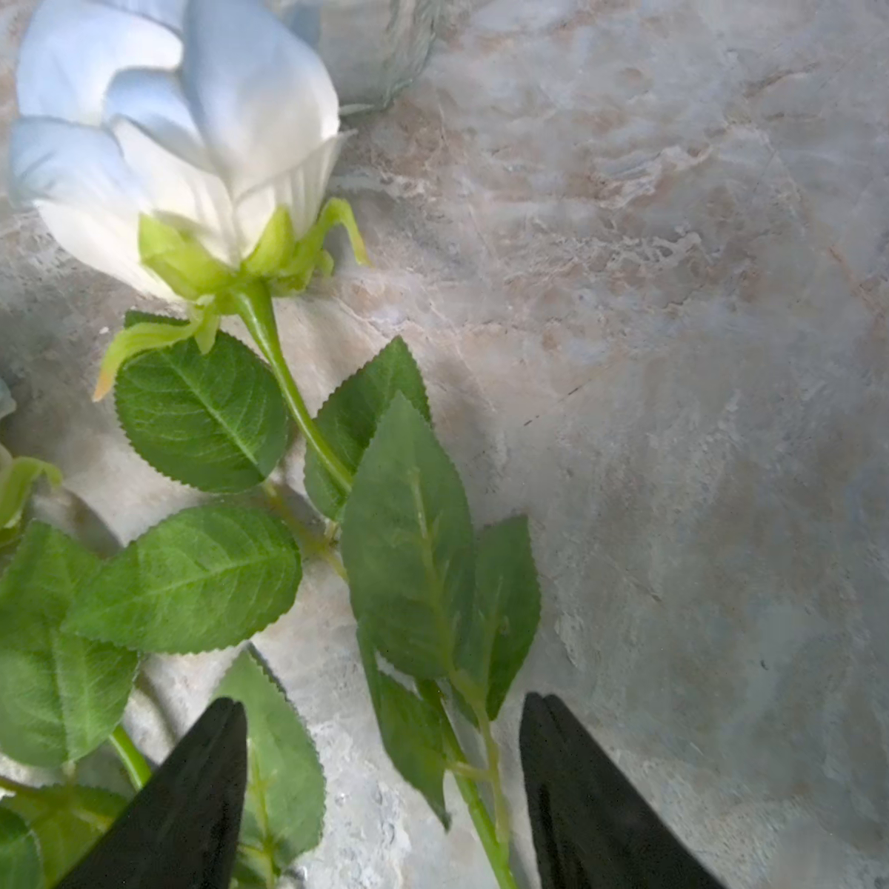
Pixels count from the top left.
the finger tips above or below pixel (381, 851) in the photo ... above
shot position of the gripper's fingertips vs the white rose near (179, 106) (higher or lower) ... lower
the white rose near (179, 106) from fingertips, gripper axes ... left by 4 cm, then up by 10 cm, then forward by 5 cm
